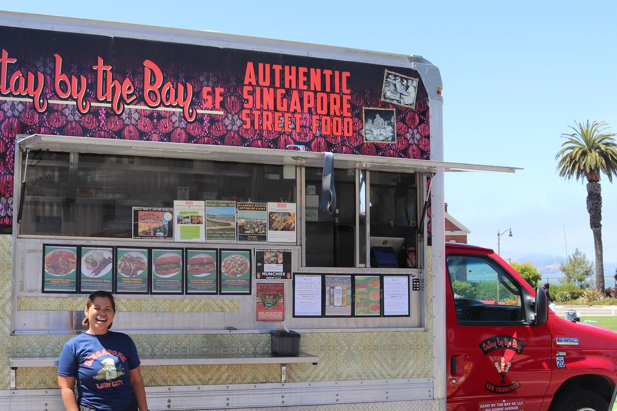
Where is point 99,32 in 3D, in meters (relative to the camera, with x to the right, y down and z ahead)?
(-1.47, -1.21, 5.46)

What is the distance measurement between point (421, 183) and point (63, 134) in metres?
2.74

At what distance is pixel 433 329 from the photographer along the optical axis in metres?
6.12

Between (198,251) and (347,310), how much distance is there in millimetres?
1219

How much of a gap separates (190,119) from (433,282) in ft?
7.49

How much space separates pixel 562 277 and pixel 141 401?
76602mm

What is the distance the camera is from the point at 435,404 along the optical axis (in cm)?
612

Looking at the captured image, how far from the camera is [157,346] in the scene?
537 centimetres

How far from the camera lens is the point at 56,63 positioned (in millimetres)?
5319

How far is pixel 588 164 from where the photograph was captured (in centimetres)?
4670

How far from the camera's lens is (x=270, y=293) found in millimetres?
5679

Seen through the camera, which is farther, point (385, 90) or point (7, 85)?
point (385, 90)

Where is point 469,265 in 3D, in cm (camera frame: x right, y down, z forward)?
(136, 52, 670)

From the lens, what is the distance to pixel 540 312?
6.63 metres

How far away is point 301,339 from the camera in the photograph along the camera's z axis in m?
5.70

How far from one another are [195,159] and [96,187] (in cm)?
73

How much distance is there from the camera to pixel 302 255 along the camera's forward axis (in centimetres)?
581

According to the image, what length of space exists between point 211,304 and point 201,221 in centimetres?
60

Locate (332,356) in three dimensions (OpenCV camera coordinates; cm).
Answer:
(18, 112, 579)
